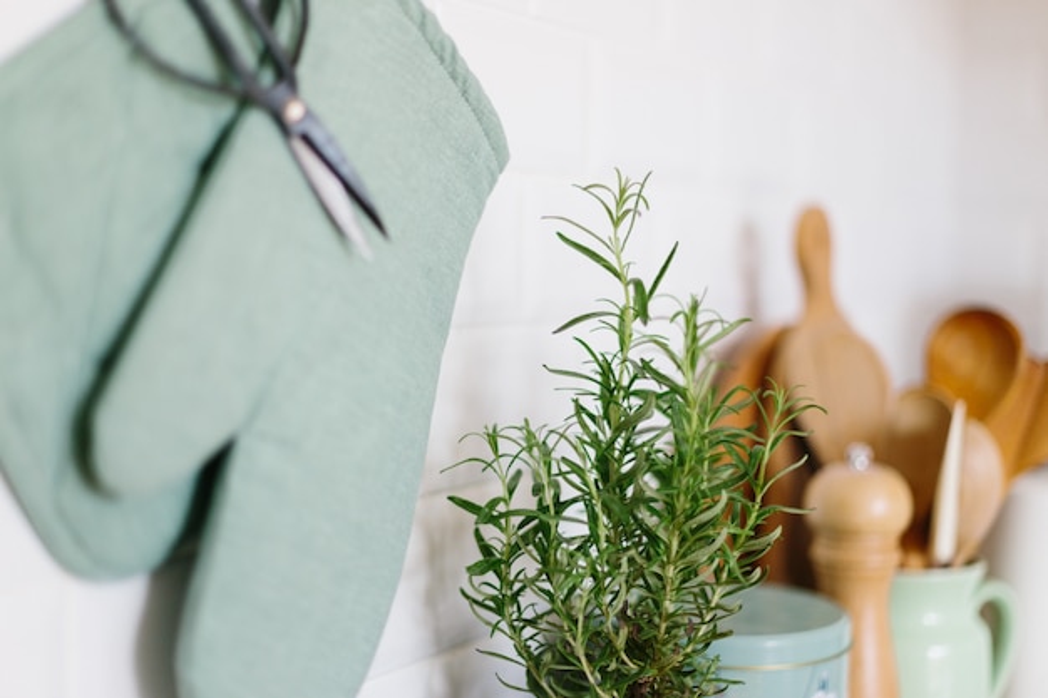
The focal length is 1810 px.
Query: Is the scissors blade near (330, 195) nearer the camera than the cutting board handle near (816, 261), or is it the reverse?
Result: the scissors blade
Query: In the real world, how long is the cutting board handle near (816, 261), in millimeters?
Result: approximately 79 mm
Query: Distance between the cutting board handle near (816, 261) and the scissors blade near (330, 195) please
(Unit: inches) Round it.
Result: approximately 20 in
